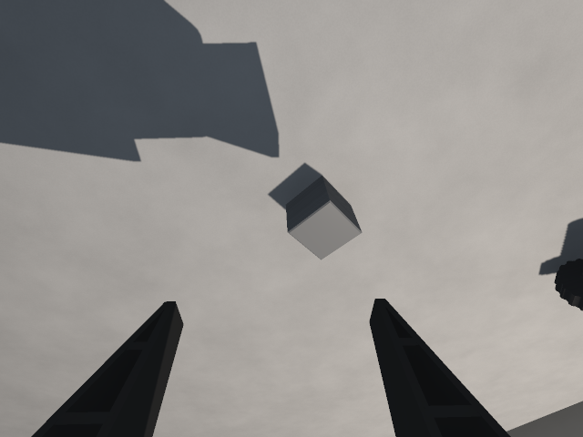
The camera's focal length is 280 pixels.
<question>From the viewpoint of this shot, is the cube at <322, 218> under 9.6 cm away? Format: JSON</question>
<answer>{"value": false}</answer>
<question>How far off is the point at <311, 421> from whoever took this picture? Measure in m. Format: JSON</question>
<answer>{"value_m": 0.433}</answer>
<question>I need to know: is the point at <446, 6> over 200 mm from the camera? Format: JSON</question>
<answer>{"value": false}</answer>
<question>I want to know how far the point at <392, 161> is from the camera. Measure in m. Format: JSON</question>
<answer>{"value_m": 0.186}</answer>
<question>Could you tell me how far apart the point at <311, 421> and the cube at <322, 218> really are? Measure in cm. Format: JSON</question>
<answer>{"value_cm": 40.8}</answer>
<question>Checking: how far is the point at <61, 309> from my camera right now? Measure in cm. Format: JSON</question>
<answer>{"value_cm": 25.5}</answer>
